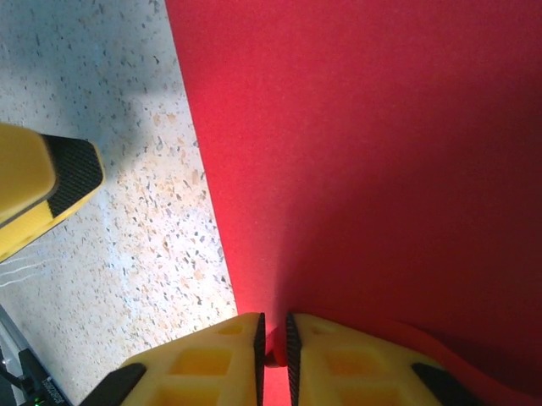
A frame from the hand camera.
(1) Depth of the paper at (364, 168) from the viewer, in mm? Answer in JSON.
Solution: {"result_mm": 68}
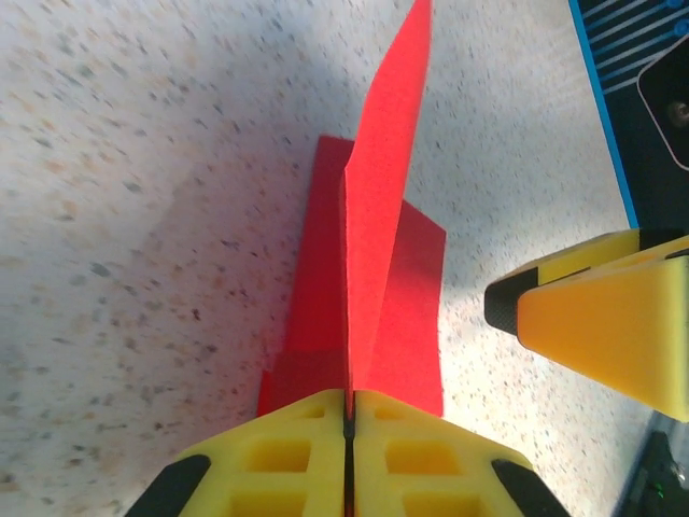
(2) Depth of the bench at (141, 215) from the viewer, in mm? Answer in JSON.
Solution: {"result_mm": 123}
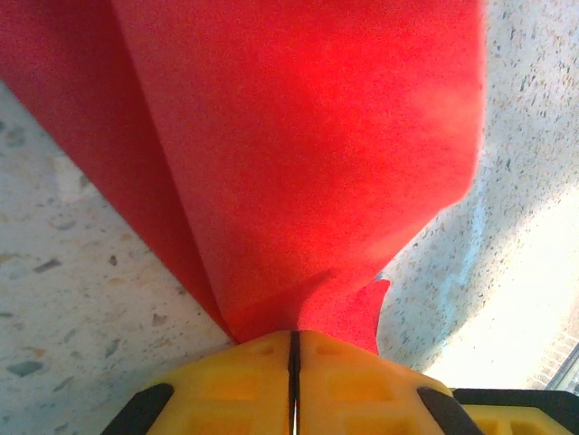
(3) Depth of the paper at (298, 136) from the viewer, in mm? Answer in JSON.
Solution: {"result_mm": 75}
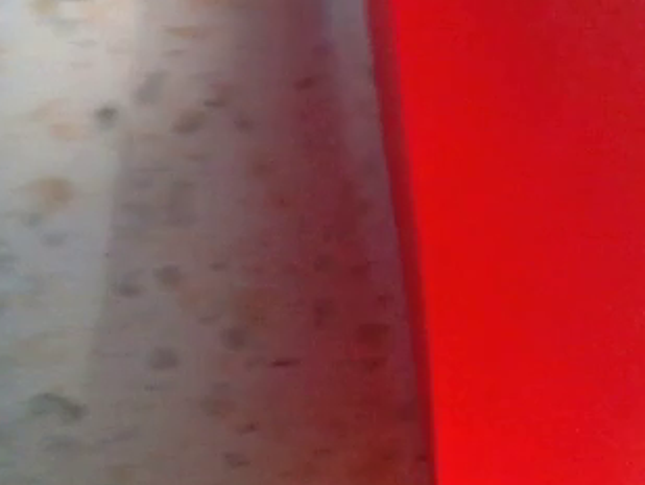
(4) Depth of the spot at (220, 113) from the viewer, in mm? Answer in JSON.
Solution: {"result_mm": 87}
